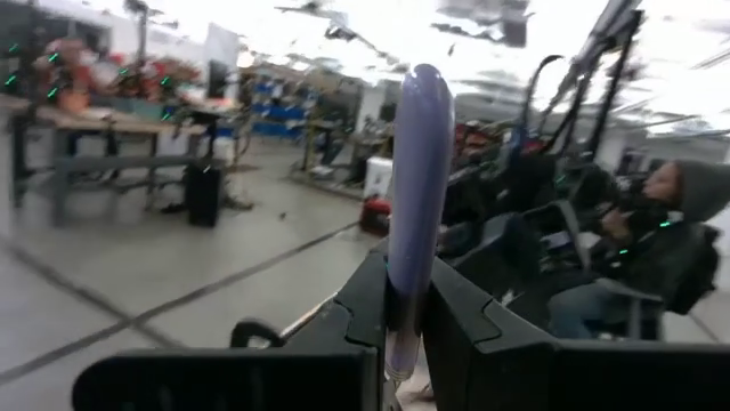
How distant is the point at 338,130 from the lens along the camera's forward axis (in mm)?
5686

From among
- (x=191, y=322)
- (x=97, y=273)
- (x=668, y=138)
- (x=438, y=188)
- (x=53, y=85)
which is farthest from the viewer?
(x=668, y=138)

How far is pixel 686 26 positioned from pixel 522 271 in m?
5.21

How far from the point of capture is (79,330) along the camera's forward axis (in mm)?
1833

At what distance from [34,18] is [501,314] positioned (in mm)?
4772

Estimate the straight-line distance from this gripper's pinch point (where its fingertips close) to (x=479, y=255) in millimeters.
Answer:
176

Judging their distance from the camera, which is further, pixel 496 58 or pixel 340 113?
pixel 340 113

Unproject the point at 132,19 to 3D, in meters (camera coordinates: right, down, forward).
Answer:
(-2.455, -1.973, 3.826)

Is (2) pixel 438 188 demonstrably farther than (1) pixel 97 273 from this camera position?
No

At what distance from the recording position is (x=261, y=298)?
2.48 meters

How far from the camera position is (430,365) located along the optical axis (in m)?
0.09

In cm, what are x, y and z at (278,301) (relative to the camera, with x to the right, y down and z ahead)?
(-59.2, 62.6, 247.2)

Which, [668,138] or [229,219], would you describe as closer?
[229,219]

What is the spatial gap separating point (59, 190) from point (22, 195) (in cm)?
60.8

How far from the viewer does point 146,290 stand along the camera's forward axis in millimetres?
2292

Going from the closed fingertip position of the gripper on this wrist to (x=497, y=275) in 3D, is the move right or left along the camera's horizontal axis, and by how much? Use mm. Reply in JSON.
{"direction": "right", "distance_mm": 87}

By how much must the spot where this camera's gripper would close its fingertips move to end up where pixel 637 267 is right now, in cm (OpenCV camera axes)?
(109.7, 22.4, 139.0)

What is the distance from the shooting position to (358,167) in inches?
226.77

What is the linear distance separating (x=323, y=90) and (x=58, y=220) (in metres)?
3.69

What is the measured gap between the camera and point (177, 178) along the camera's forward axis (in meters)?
4.04

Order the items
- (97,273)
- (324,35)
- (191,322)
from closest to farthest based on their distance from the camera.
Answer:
(191,322), (97,273), (324,35)

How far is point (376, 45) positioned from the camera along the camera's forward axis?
520.7cm

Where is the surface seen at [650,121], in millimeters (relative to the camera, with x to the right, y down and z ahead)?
(3344, -1024, 4307)

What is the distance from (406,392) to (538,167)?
0.42 m

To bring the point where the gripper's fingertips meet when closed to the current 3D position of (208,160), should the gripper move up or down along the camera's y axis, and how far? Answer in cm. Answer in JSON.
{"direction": "up", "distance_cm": 48.3}

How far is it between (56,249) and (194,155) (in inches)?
62.88

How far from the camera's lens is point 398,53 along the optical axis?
5172mm
